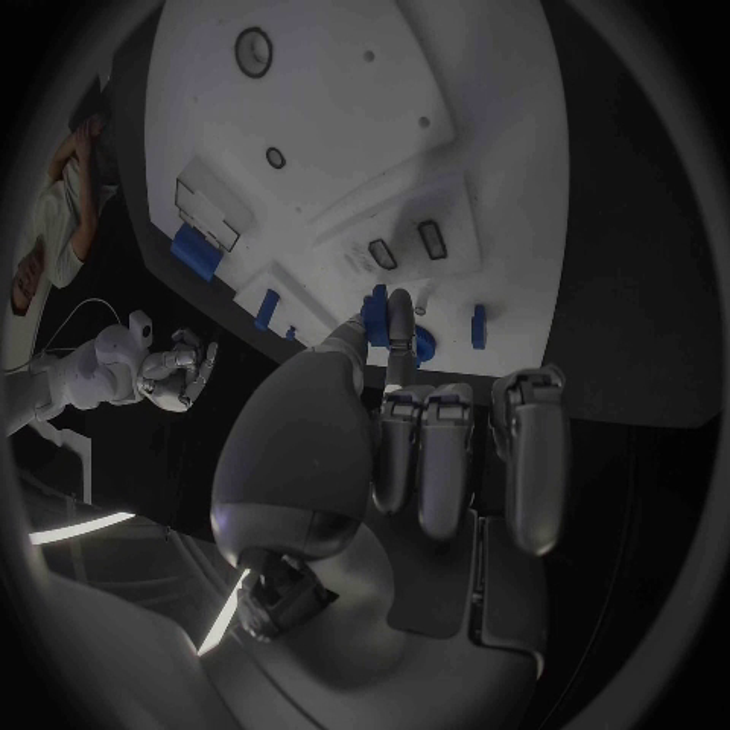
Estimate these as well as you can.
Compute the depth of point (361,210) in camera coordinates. 0.116 m or so.
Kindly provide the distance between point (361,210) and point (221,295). It comes to 0.346 m.
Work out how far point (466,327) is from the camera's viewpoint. Roughly 0.178 m.
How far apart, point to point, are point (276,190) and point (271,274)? 0.089 m or so.
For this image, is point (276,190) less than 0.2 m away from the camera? yes
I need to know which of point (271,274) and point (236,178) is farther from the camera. Farther: point (271,274)
